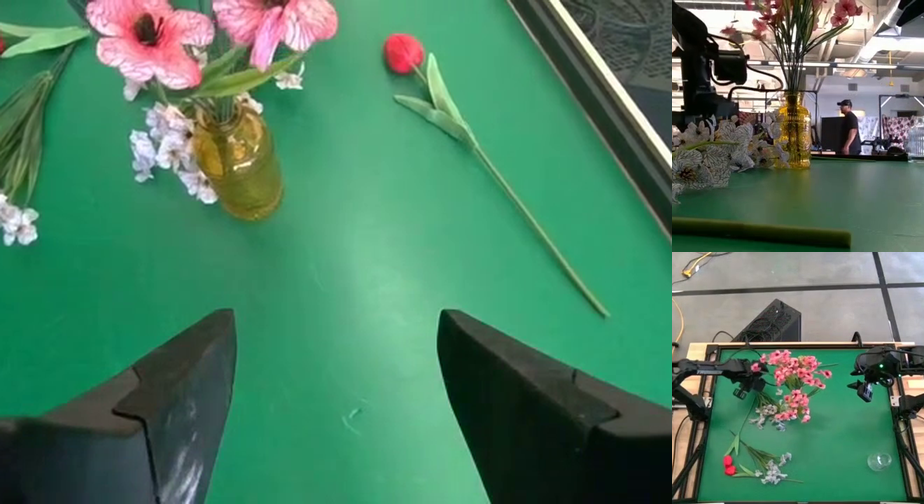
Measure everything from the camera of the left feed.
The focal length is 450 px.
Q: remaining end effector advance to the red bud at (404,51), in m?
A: 0.399 m
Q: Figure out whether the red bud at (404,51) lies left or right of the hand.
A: right
